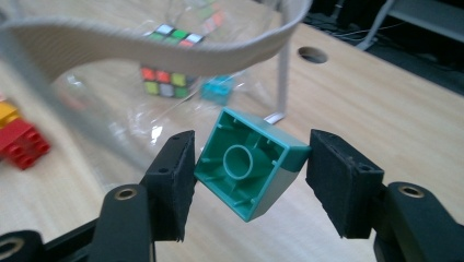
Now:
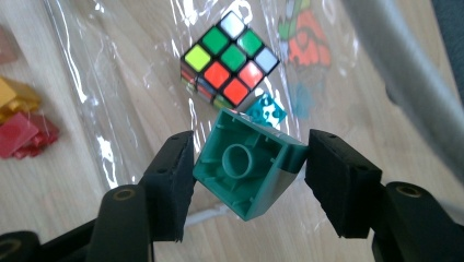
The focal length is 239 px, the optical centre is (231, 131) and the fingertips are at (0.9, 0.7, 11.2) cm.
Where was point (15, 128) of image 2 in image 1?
[12, 127]
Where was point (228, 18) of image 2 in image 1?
[161, 27]
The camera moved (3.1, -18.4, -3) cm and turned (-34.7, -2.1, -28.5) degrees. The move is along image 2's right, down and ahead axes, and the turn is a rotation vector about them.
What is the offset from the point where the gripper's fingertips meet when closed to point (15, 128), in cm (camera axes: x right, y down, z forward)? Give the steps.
In image 1: (12, 127)
Lens distortion: small
With the camera's turn undone = (12, 127) rotated by (34.7, 2.1, 28.5) degrees = (22, -193)
Shift in y = -193 - 128 = -321 px
Pixels from centre = -193 - 131 = -324 px
Depth = (focal length * move down - pixels from centre * move ahead) / shift = (239 * (-18.4) - (-324) * (-3)) / (-321) = (-4397.6 - 972) / (-321) = -5369.6 / (-321) = 16.7 cm
Right of the camera = (x - centre x) * depth / focal length = (15 - 231) * 16.7 / 239 = -15.1 cm
Down from the camera = (y - centre y) * depth / focal length = (128 - 131) * 16.7 / 239 = -0.2 cm
Offset = (right, down, depth) - fingertips = (-15.1, -0.2, 16.7) - (0.9, 0.7, 11.2) = (-16.0, -0.9, 5.5) cm
If I closed now, would that point be between the fingertips? no
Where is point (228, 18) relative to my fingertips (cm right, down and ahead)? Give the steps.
In image 1: (161, 27)
Lens distortion: small
With the camera's turn undone = (161, 27) rotated by (34.7, 2.1, 28.5) degrees = (278, -293)
Shift in y = -293 - 18 = -311 px
Pixels from centre = -293 - 131 = -424 px
Depth = (focal length * move down - pixels from centre * move ahead) / shift = (239 * (-18.4) - (-424) * (-3)) / (-311) = (-4397.6 - 1272) / (-311) = -5669.6 / (-311) = 18.2 cm
Right of the camera = (x - centre x) * depth / focal length = (228 - 231) * 18.2 / 239 = -0.2 cm
Down from the camera = (y - centre y) * depth / focal length = (18 - 131) * 18.2 / 239 = -8.6 cm
Offset = (right, down, depth) - fingertips = (-0.2, -8.6, 18.2) - (0.9, 0.7, 11.2) = (-1.1, -9.3, 7.0) cm
If I closed now, would that point be between the fingertips? no
